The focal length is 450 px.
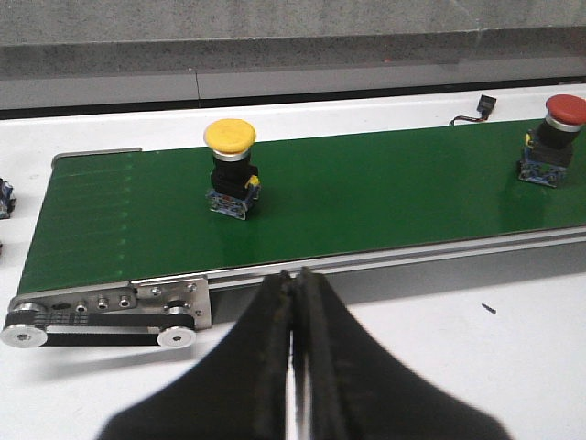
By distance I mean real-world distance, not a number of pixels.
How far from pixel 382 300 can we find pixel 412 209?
85 millimetres

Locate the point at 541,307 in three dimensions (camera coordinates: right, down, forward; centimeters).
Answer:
(21.7, 9.5, 39.8)

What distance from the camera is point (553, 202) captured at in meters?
0.391

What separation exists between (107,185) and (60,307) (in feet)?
0.374

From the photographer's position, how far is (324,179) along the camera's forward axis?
1.319ft

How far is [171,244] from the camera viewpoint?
341mm

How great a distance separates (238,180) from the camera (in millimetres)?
341

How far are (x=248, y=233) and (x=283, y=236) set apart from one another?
2.7cm

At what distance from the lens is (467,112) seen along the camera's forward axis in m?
0.619

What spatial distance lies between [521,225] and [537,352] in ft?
0.339

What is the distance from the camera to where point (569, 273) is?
0.426 m

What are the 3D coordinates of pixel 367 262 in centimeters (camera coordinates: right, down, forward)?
(5.8, 4.9, 35.2)

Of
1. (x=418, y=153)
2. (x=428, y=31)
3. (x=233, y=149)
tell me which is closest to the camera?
(x=233, y=149)

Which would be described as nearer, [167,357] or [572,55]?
[167,357]

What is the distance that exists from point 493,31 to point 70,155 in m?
0.533

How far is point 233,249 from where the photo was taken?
33.9 cm

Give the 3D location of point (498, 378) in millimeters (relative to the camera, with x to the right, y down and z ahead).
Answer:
(158, 137, 349)

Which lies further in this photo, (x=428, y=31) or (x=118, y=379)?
(x=428, y=31)

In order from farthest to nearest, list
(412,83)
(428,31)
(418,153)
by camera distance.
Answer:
(412,83)
(428,31)
(418,153)

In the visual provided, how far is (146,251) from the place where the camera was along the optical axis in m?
0.335

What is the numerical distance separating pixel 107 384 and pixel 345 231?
0.211 meters

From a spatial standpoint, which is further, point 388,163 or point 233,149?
point 388,163

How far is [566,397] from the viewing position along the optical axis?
0.341 m
